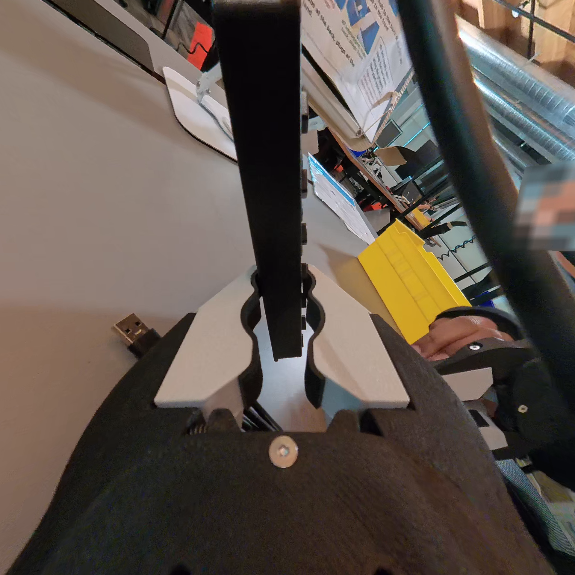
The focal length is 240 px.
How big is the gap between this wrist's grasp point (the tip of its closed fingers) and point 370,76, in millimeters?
335

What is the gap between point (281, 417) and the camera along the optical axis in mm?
171

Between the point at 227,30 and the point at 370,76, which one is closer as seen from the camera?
the point at 227,30

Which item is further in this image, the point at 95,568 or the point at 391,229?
the point at 391,229

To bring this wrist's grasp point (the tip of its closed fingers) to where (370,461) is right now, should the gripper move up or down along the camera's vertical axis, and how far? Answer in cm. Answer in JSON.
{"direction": "down", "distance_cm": 5.0}

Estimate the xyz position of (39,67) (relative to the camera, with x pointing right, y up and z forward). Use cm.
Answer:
(-19.7, 17.4, 19.2)

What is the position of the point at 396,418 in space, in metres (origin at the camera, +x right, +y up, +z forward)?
(0.027, -0.033, 0.060)

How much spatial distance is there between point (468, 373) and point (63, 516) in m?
0.21

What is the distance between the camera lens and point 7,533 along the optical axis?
0.253 feet

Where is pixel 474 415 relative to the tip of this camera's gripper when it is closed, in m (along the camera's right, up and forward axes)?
(0.146, -0.115, 0.036)

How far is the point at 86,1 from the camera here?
0.30 metres

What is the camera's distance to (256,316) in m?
0.10

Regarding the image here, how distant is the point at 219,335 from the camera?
0.08m

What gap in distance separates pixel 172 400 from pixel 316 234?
0.38 metres

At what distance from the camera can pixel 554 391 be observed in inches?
6.41

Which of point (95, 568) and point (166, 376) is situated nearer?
point (95, 568)

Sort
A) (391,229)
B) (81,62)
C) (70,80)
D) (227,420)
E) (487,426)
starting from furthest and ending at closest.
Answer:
(391,229)
(81,62)
(70,80)
(487,426)
(227,420)

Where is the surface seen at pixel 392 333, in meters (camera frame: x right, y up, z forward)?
(0.037, -0.016, 0.085)

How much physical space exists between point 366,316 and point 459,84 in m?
0.07

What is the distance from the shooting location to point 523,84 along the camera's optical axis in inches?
147.50

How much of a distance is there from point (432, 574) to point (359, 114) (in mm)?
432

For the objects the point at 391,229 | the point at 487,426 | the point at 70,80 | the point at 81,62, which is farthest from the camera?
the point at 391,229

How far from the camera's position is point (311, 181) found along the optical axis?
0.59m

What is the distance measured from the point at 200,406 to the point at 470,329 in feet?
0.75

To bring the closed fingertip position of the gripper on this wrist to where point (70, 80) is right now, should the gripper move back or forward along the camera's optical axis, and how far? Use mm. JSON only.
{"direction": "forward", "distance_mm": 55}

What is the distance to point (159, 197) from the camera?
20.6 cm

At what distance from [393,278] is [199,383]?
440 mm
